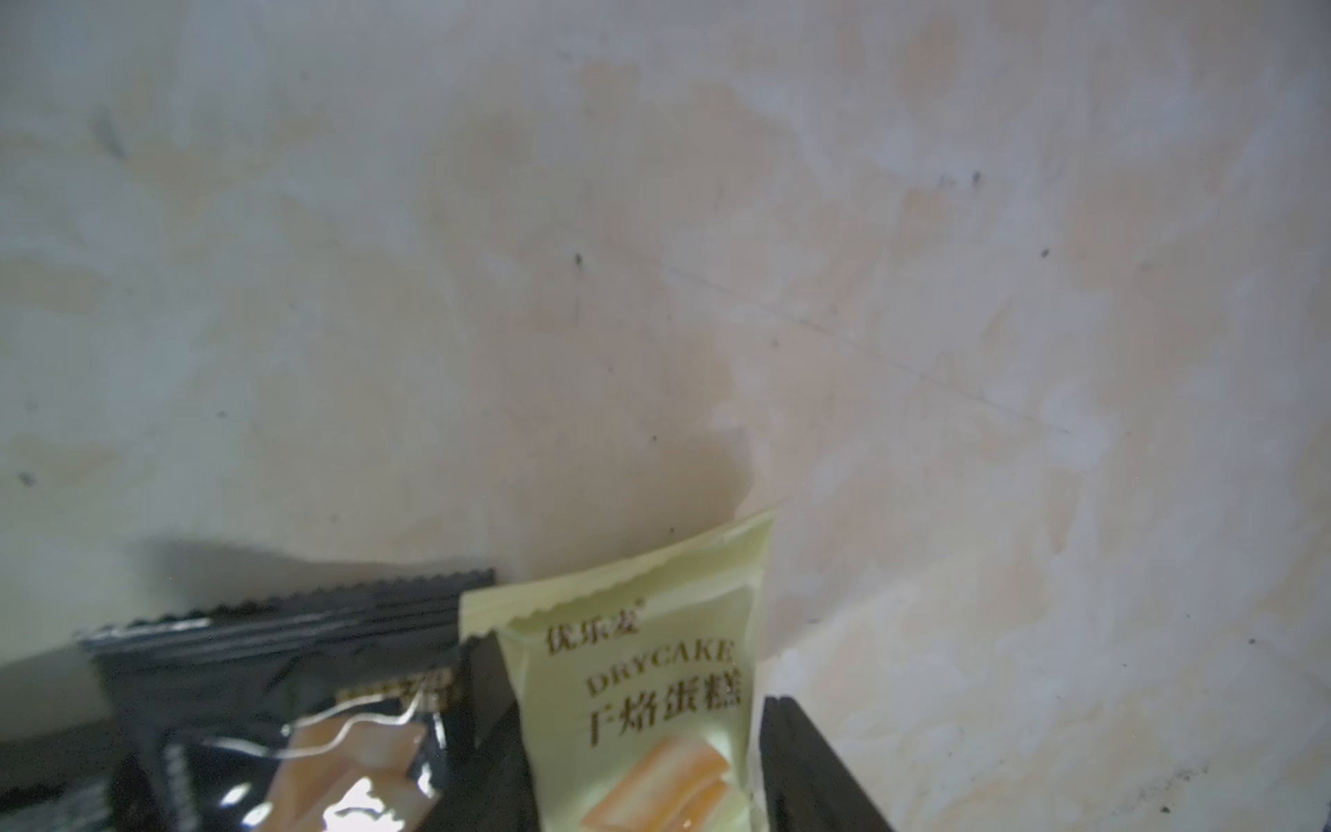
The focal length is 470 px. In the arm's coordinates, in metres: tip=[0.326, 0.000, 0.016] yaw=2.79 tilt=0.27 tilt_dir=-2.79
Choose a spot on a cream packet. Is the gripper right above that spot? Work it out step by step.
Cream packet: pixel (620, 620)
Going straight down, the gripper lands at: (659, 698)
Error right in the picture ≈ -0.009 m
Error up in the picture ≈ 0.027 m
Picture right, in the arm's axes = (cos(yaw), sin(yaw)) = (cos(2.79), sin(2.79)) = (-0.939, 0.344)
Picture up, in the arm's axes = (-sin(yaw), cos(yaw)) = (-0.344, -0.939)
Move = error right × picture right + error up × picture up = -0.009 × (-0.939, 0.344) + 0.027 × (-0.344, -0.939) = (-0.001, -0.028) m
New position = tip + move = (0.326, 0.000) + (-0.001, -0.028) = (0.325, -0.028) m
Length of the move = √((-0.001)² + (-0.028)²) = 0.028 m
Lined up (within 0.02 m)? 0.028 ≥ 0.02, so no
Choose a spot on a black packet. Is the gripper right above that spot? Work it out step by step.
Black packet: pixel (289, 649)
Going straight down, the gripper lands at: (659, 698)
Error right in the picture ≈ -0.061 m
Error up in the picture ≈ 0.022 m
Picture right, in the arm's axes = (cos(yaw), sin(yaw)) = (cos(2.79), sin(2.79)) = (-0.939, 0.344)
Picture up, in the arm's axes = (-sin(yaw), cos(yaw)) = (-0.344, -0.939)
Move = error right × picture right + error up × picture up = -0.061 × (-0.939, 0.344) + 0.022 × (-0.344, -0.939) = (0.050, -0.042) m
New position = tip + move = (0.326, 0.000) + (0.050, -0.042) = (0.376, -0.042) m
Length of the move = √(0.050² + (-0.042)²) = 0.065 m
Lined up (within 0.02 m)? 0.065 ≥ 0.02, so no
